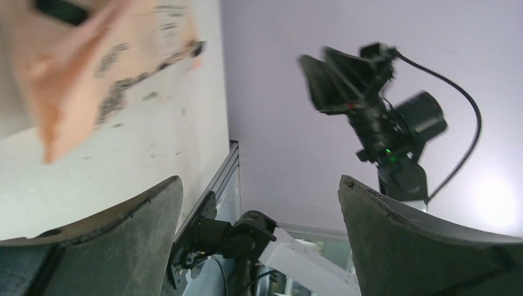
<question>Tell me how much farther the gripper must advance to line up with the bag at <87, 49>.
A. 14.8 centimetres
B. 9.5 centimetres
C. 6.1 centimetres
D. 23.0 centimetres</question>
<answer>B</answer>
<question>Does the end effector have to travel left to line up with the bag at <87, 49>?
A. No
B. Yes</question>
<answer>B</answer>
